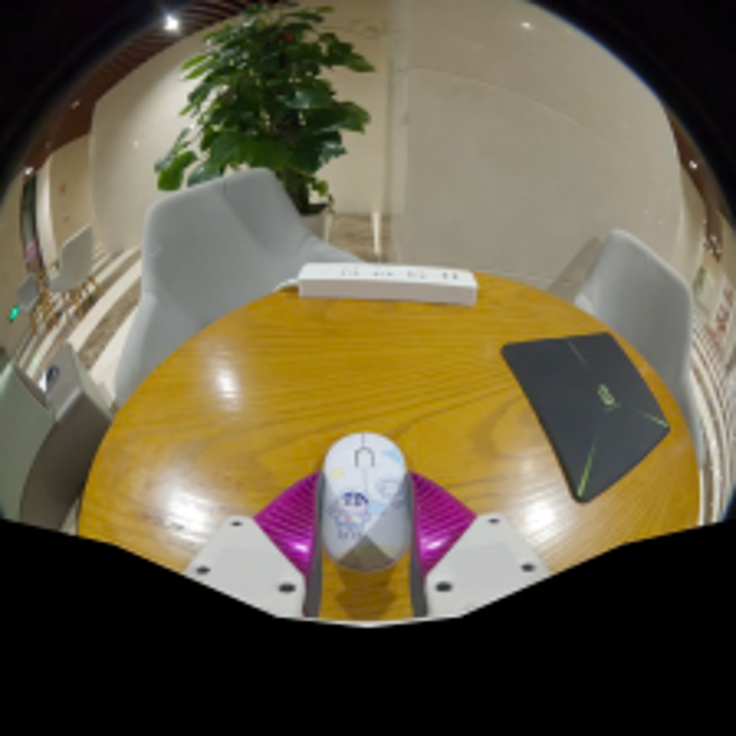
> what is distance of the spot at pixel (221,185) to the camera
69.2 centimeters
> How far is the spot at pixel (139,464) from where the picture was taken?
19.6 centimeters
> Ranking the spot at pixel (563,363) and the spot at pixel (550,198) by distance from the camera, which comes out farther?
the spot at pixel (550,198)
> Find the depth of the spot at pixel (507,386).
27.0 centimeters
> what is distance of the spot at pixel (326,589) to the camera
14.8 centimeters
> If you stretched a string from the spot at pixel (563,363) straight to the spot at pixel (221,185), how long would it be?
99.7 centimeters
